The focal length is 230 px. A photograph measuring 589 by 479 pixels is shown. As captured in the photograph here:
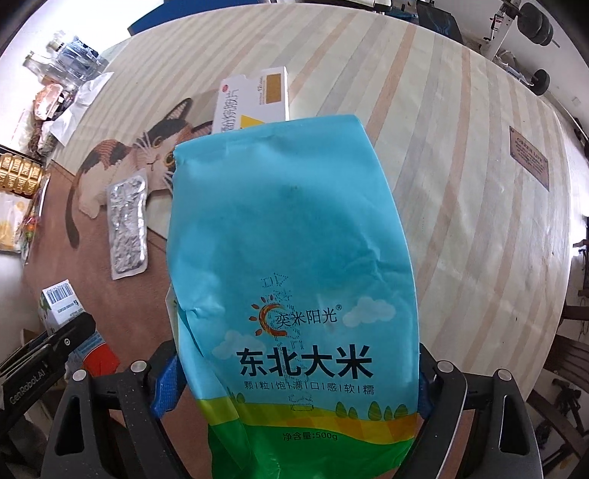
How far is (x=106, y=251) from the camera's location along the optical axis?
234 millimetres

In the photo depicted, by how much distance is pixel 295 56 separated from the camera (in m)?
0.249

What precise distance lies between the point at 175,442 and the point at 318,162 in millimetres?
318

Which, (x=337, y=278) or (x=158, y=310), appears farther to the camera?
(x=158, y=310)

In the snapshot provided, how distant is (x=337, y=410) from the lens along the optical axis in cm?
7.1

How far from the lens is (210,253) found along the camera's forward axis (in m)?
0.083

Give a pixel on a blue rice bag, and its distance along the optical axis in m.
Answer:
(288, 261), 0.079 m

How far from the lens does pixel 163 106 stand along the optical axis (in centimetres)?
26.7

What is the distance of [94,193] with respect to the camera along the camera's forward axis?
261 millimetres

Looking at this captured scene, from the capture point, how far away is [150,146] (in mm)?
251

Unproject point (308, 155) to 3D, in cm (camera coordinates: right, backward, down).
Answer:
(0.5, -8.2, -3.0)

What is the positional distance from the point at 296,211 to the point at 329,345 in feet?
0.152

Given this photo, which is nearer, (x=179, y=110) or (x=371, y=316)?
(x=371, y=316)

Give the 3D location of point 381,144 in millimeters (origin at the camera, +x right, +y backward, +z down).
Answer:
(82, -205, -92)

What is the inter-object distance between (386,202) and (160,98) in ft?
1.203

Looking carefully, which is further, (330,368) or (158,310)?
(158,310)

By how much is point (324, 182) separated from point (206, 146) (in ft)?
0.167

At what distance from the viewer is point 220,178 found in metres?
0.084
